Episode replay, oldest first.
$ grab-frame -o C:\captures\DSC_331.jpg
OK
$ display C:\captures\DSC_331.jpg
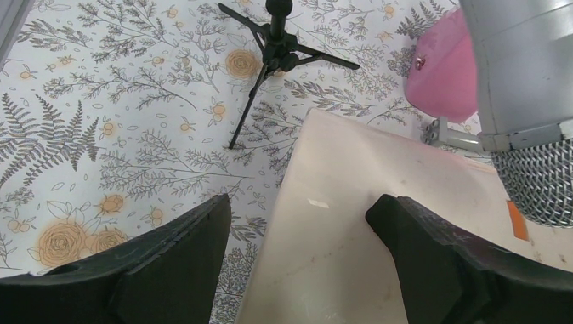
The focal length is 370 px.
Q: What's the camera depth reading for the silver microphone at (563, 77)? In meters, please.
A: 0.092
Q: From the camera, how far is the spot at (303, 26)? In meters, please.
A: 0.465
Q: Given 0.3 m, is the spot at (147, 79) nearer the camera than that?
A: No.
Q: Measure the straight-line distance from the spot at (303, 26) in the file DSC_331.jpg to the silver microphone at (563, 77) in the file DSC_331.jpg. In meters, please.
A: 0.406
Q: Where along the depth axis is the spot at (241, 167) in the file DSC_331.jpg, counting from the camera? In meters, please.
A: 0.402
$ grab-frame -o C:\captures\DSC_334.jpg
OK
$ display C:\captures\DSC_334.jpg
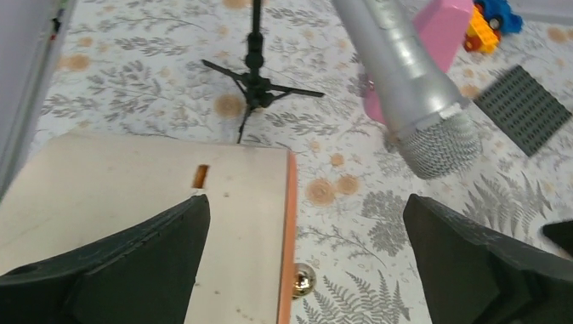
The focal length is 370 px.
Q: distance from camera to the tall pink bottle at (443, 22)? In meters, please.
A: 0.401
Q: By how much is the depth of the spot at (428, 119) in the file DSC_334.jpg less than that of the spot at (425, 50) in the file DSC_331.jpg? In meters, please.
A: 0.236
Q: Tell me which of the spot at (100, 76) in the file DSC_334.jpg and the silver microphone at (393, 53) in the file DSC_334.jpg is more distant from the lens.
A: spot at (100, 76) in the file DSC_334.jpg
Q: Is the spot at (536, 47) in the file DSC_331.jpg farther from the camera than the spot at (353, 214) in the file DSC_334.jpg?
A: No.
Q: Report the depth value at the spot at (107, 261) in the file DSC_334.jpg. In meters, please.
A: 0.081
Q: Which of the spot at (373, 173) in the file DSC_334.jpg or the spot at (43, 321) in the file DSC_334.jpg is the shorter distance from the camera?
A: spot at (43, 321) in the file DSC_334.jpg
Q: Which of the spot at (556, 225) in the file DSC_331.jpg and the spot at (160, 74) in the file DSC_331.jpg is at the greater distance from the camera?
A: spot at (160, 74) in the file DSC_331.jpg
